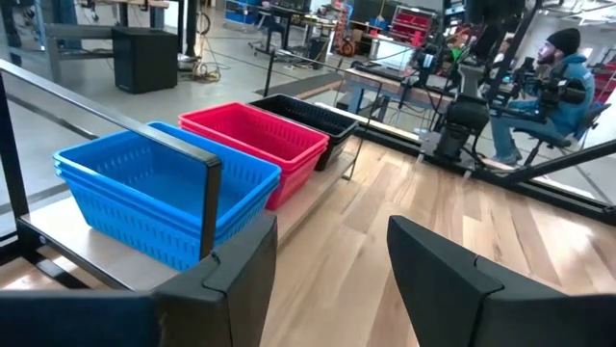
lateral correction for the red basket at pixel (x=270, y=138) ... Left
remaining stroke from the jaw tips to the black basket at pixel (x=330, y=123) ... 44 centimeters
the blue basket at pixel (x=136, y=206) L/R of the jaws ... Left
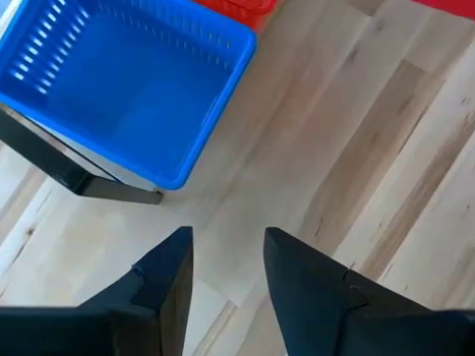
lateral correction for the blue basket at pixel (x=119, y=70) ... Left
remaining stroke from the jaw tips to the blue basket at pixel (x=119, y=70) ... 19 centimeters
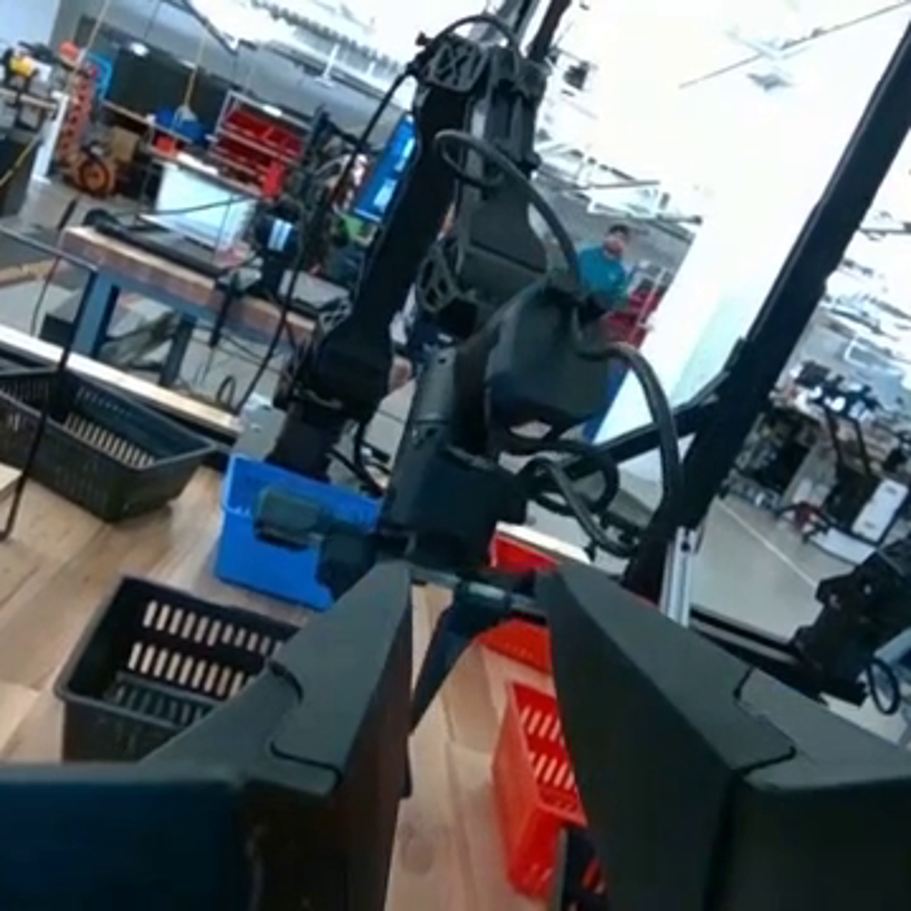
lateral correction for the red basket at pixel (x=535, y=805) ... Right
remaining stroke from the jaw tips to the red basket at pixel (x=535, y=805) ... 22 centimeters
